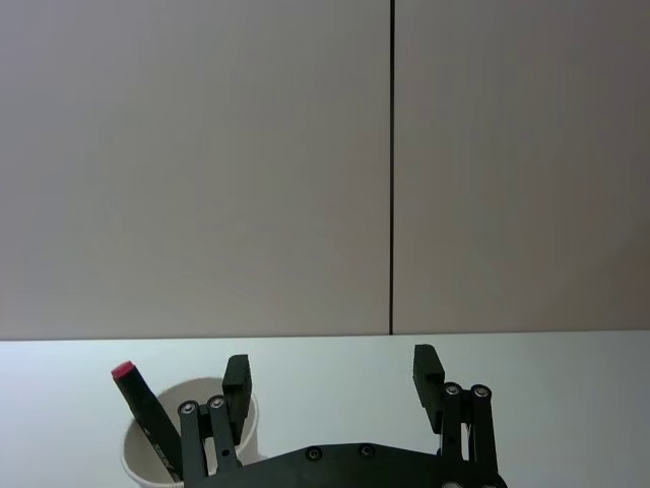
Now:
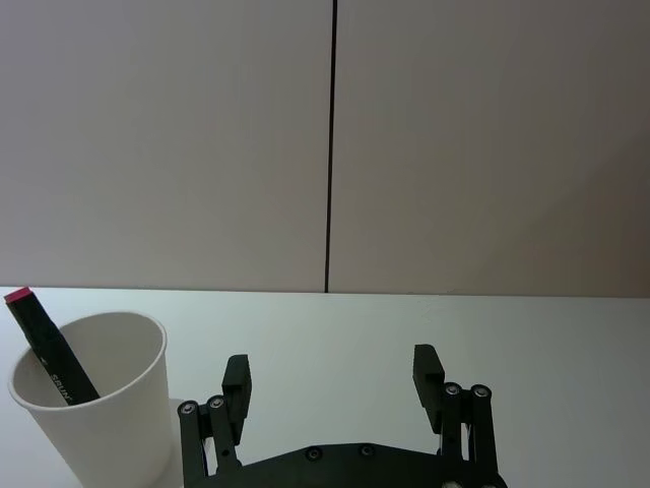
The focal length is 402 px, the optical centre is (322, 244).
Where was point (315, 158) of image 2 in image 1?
[376, 205]
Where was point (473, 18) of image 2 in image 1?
[531, 61]
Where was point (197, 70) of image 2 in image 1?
[260, 132]
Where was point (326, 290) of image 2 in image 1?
[391, 332]
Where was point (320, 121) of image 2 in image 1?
[380, 170]
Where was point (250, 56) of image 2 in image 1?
[310, 115]
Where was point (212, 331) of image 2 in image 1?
[283, 381]
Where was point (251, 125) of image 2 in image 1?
[313, 179]
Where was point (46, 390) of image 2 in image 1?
[150, 461]
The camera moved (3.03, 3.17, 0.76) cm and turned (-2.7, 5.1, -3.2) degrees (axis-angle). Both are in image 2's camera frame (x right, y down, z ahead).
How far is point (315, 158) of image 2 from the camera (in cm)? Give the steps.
Same point in image 1: (376, 205)
Lens distortion: small
Without the rotation = (376, 205) rotated by (2.7, -5.1, 3.2) degrees = (343, 188)
Disparity in y = 188 − 158 = 30 px
Pixels from centre = 188 − 244 = -56 px
Depth = (focal length × move down − pixels from centre × move ahead) ÷ disparity = (402 × 3.17 − (-56) × 0.76) ÷ 30 = (1274.34 − (-42.56)) ÷ 30 = 1316.9 ÷ 30 = 43.9 cm
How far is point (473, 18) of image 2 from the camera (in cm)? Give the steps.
Same point in image 1: (531, 61)
Lens distortion: small
Without the rotation = (531, 61) rotated by (2.7, -5.1, 3.2) degrees = (501, 57)
Disparity in y = 57 − 18 = 39 px
Pixels from centre = 57 − 244 = -187 px
Depth = (focal length × move down − pixels from centre × move ahead) ÷ disparity = (402 × 3.17 − (-187) × 0.76) ÷ 39 = (1274.34 − (-142.12)) ÷ 39 = 1416.46 ÷ 39 = 36.3 cm
